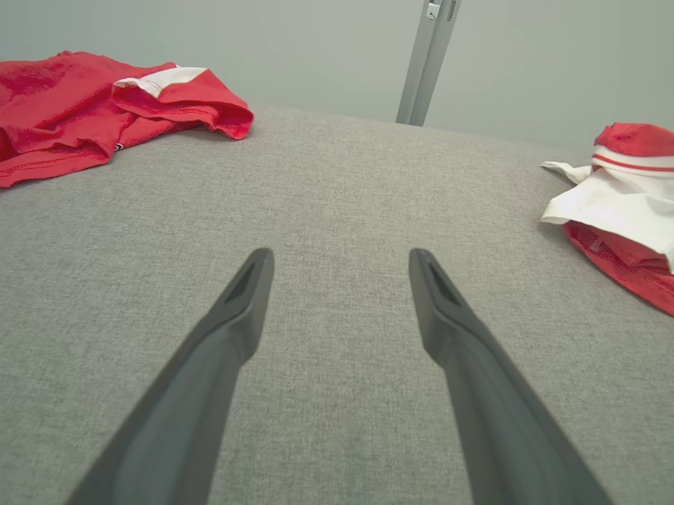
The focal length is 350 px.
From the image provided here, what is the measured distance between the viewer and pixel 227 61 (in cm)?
68.1

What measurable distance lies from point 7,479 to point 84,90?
329 millimetres

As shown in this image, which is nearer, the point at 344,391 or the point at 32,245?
the point at 344,391

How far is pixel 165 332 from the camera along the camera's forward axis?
0.178 m

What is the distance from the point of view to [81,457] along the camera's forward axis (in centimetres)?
13.9

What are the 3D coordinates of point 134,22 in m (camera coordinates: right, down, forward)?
(-0.392, -0.447, 0.627)

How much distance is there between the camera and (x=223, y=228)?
0.235 m

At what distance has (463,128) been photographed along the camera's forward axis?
0.798m

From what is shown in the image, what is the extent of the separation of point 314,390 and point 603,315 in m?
0.195

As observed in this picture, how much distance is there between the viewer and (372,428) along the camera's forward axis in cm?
16.4

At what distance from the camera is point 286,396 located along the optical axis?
0.548 feet

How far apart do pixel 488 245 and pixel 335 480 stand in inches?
7.43

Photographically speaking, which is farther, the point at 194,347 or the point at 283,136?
the point at 283,136

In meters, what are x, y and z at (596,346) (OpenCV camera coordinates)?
(0.158, 0.057, 0.209)

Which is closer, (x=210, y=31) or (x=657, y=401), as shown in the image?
(x=657, y=401)

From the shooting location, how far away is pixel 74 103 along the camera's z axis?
30.5cm

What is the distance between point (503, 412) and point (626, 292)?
251 mm
